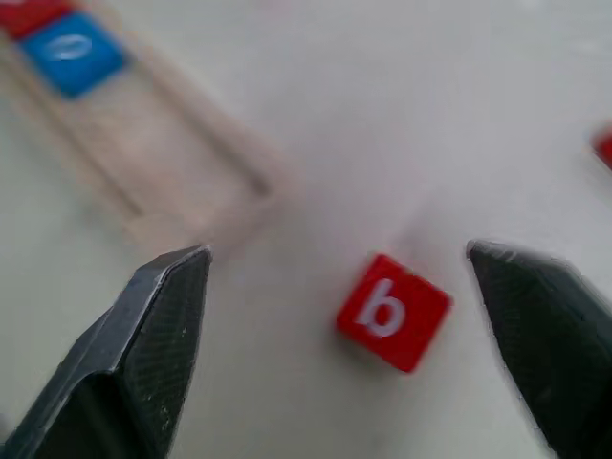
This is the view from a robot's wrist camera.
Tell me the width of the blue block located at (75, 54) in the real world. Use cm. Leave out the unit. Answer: 3.2
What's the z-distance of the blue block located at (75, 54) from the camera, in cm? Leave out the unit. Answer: 16.0
